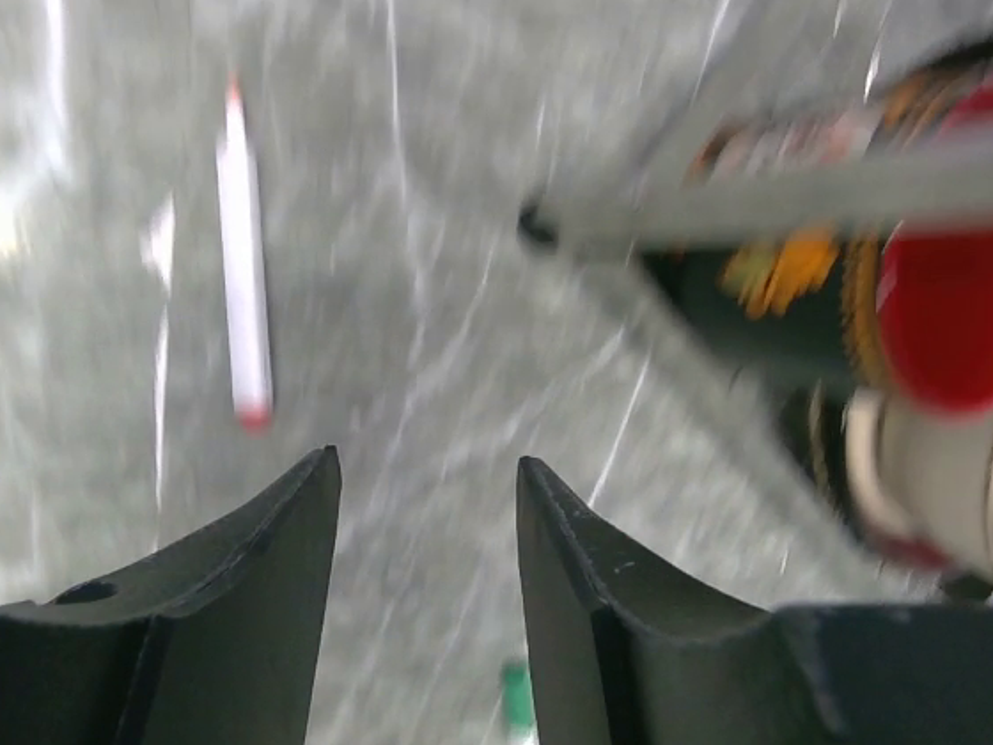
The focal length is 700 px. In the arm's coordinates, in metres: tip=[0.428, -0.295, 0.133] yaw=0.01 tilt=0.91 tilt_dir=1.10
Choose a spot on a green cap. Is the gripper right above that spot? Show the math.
Green cap: at (516, 692)
Spot straight below the gripper: (278, 407)
Offset right in the image ≈ 0.107 m
Offset up in the image ≈ -0.137 m
Image right, in the arm's axes = (cos(yaw), sin(yaw)) = (cos(0.01), sin(0.01)) = (1.000, 0.010)
Image up, in the arm's axes = (-sin(yaw), cos(yaw)) = (-0.010, 1.000)
Move = offset right × image right + offset up × image up = 0.107 × (1.000, 0.010) + (-0.137) × (-0.010, 1.000) = (0.108, -0.136) m
Goal = tip + move = (0.428, -0.295) + (0.108, -0.136) = (0.536, -0.431) m
Length of the move = √(0.108² + (-0.136)²) = 0.174 m
Lined up (within 0.02 m)? 0.174 ≥ 0.02, so no
